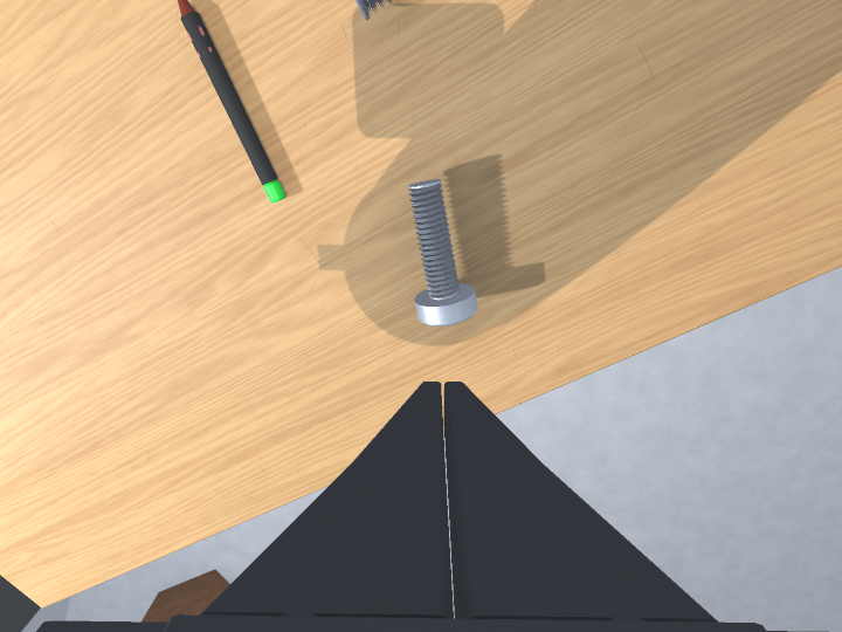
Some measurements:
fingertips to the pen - Left by 9.1 centimeters; up by 7.1 centimeters; forward by 12.9 centimeters.
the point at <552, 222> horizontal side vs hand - Right.
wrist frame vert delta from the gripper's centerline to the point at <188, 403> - Down by 9.4 centimeters.
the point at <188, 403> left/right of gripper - Left.
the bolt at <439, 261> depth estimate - 21.4 centimeters.
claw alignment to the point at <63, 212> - Left by 18.8 centimeters; up by 2.0 centimeters.
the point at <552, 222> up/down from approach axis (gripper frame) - Up by 1.6 centimeters.
